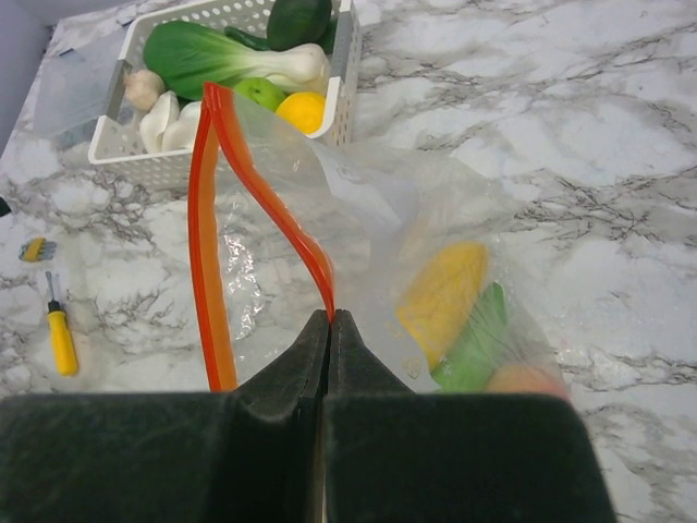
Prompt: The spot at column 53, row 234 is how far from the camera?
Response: ~57.8 cm

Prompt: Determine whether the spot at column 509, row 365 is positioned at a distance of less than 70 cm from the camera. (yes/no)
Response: yes

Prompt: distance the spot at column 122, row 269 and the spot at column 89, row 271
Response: ~5.3 cm

